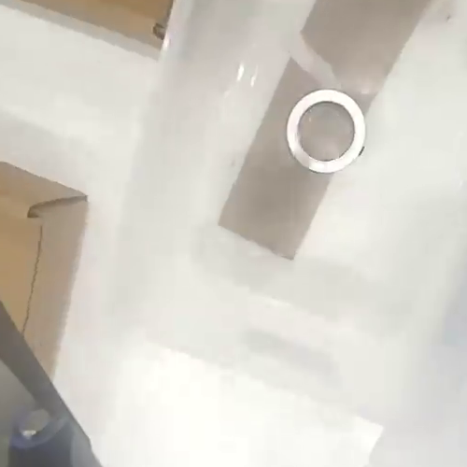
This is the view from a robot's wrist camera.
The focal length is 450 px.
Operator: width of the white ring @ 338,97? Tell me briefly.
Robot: The white ring @ 338,97: about 0.051 metres.
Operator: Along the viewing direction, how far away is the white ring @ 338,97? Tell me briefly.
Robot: Around 0.279 metres.
